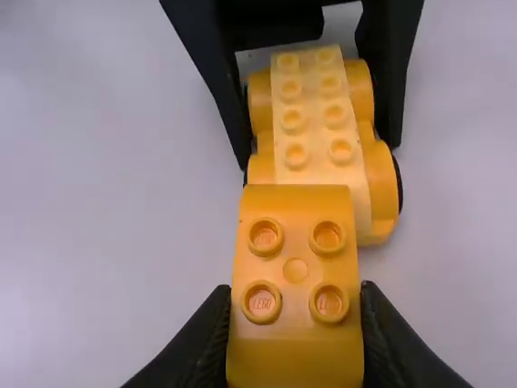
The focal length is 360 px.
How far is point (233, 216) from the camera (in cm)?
16.3
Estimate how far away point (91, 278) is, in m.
0.154
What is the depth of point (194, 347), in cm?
6.3
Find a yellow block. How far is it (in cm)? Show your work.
Pixel: (295, 319)
Endpoints: (232, 286), (359, 286)
Size in the image = 359 - 232 = 127 px
Actual size: about 3.1 cm
Depth = focal length * actual size / size in the image = 360 * 3.1 / 127 = 8.8 cm
